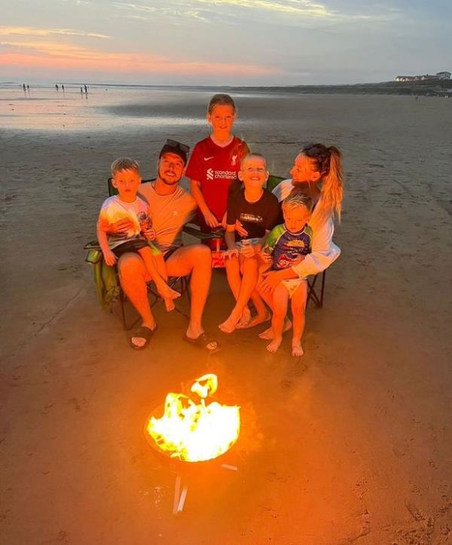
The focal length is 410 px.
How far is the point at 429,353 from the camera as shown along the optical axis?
353 centimetres

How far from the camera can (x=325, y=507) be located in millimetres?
2236

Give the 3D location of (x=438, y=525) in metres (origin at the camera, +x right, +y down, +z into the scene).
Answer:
(1.11, 1.32, 2.17)

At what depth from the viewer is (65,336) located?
368 centimetres

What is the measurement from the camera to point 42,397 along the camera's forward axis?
2.97 meters

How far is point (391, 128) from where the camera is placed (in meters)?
19.6

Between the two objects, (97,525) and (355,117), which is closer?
(97,525)

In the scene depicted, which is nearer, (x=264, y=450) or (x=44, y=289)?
(x=264, y=450)

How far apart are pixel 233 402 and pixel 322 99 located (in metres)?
56.9

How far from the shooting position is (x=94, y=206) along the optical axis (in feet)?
24.6

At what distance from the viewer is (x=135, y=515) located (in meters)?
2.18

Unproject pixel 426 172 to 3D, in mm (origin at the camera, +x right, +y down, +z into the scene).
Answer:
(4956, -2455, 10234)

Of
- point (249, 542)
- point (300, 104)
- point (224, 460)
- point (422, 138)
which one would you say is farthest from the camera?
point (300, 104)

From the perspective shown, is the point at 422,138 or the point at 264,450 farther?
the point at 422,138

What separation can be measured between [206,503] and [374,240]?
188 inches

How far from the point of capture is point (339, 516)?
86.3 inches

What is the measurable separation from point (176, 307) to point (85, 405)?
1387 mm

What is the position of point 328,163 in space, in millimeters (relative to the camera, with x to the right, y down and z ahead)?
(811, -862, 3293)

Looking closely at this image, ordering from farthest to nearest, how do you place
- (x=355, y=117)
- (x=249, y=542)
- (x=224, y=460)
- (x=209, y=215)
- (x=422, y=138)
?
(x=355, y=117) → (x=422, y=138) → (x=209, y=215) → (x=224, y=460) → (x=249, y=542)

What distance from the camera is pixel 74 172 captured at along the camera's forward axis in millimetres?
10367

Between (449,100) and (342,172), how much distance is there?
5653cm

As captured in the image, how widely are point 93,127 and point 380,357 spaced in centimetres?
1960

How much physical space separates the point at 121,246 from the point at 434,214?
19.1 ft
